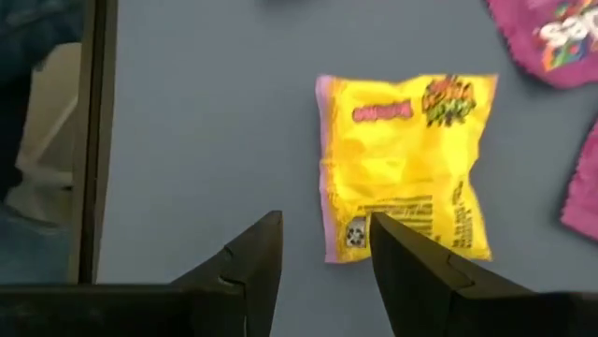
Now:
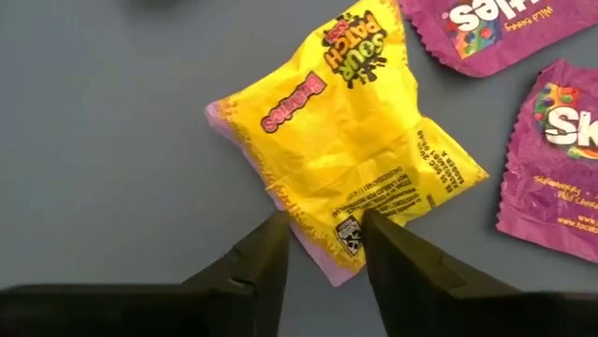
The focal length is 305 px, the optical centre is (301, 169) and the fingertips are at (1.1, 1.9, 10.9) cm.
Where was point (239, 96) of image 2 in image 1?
[350, 83]
